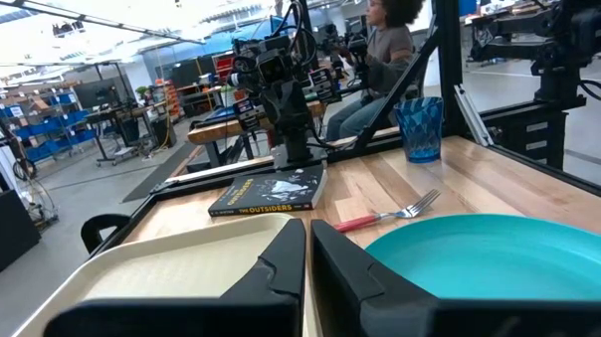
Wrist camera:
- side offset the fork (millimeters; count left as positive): -178
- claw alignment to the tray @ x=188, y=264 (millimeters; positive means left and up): (+156, -229)
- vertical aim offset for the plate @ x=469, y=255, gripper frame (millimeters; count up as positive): -141
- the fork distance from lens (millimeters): 471
